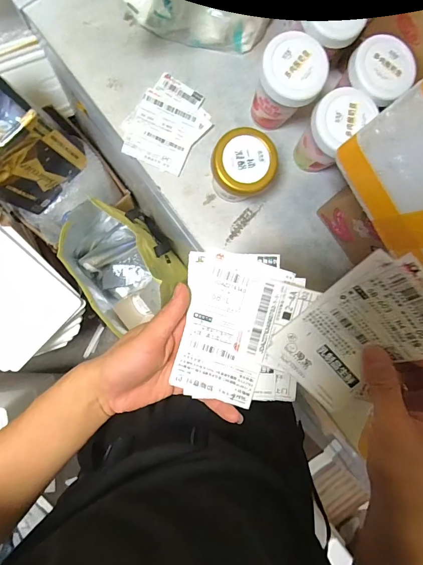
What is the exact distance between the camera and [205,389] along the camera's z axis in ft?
1.079

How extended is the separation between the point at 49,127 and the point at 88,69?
166 millimetres

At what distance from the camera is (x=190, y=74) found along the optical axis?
57.8cm

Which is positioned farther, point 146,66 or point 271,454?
point 146,66

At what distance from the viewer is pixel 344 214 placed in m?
0.540

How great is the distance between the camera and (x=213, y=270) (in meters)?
0.312

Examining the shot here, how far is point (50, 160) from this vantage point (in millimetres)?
729

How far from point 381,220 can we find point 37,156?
2.073 feet

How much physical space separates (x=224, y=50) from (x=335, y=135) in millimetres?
258

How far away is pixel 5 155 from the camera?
627 millimetres

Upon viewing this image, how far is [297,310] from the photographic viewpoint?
0.302 metres

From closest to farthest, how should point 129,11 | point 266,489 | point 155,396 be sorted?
point 266,489 → point 155,396 → point 129,11

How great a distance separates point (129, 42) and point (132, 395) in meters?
0.548

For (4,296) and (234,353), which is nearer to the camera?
(234,353)

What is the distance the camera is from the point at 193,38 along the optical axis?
0.564 m

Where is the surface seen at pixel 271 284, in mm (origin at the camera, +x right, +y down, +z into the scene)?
(51, 2, 302)

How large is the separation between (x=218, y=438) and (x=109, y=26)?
2.027 feet

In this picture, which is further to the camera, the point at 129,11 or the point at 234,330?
the point at 129,11

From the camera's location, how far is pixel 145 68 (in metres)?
0.567

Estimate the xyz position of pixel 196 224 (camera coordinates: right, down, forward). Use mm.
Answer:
(-25, -96, 581)

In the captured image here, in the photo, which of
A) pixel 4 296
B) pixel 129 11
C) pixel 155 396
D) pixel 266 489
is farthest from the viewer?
pixel 4 296

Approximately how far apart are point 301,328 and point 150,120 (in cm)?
43.9

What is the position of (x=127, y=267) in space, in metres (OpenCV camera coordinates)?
(-0.232, -0.042, 0.977)
